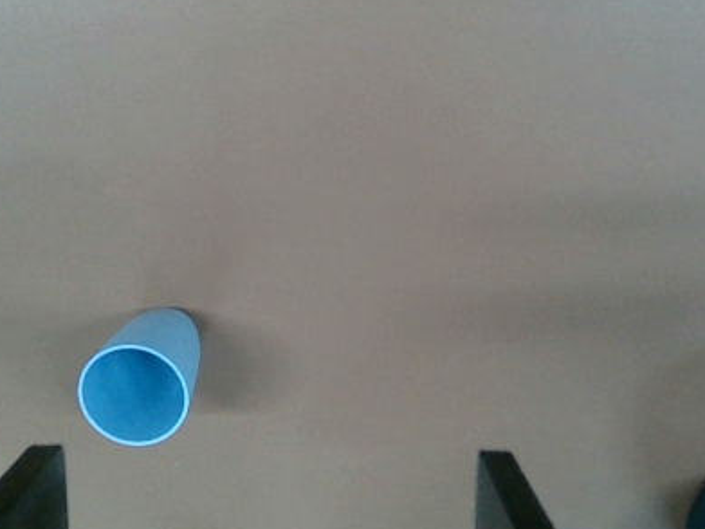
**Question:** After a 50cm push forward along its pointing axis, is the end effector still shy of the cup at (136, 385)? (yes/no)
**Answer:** No.

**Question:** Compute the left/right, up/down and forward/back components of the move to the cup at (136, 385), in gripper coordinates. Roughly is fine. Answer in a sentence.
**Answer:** Move the gripper 13cm to the left, 12cm down and 38cm forward.

